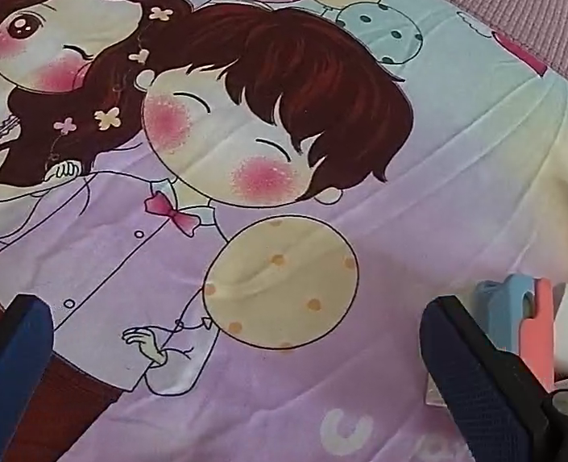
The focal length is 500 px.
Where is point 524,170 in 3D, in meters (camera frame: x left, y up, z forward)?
(-0.142, 0.031, 0.266)

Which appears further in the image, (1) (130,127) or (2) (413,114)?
(2) (413,114)

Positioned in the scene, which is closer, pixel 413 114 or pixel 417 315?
pixel 417 315

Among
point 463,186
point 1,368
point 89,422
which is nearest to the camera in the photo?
point 1,368

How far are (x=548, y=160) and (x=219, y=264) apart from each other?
8.22 inches

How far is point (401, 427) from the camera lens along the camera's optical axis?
0.624 ft

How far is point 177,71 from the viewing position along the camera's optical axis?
24.2cm

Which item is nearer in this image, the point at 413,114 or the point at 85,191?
the point at 85,191

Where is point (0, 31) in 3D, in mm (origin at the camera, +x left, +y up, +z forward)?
(160, 110, 231)

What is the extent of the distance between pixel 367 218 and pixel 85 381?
142 mm

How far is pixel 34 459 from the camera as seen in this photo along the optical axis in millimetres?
153

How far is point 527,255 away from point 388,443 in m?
0.12

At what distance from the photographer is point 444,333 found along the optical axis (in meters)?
0.11

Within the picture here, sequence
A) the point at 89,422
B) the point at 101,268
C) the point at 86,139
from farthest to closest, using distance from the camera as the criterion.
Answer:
1. the point at 86,139
2. the point at 101,268
3. the point at 89,422

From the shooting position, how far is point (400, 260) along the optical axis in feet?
0.73

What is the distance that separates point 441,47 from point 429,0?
61mm

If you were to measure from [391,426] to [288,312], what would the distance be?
0.215 feet

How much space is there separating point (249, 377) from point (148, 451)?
4.9 centimetres

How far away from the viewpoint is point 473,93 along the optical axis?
286 mm

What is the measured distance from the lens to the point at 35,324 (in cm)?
10.1

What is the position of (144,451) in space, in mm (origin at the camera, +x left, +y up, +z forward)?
(49, -83, 165)

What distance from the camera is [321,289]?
0.695ft

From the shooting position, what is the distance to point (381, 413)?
19.1 centimetres
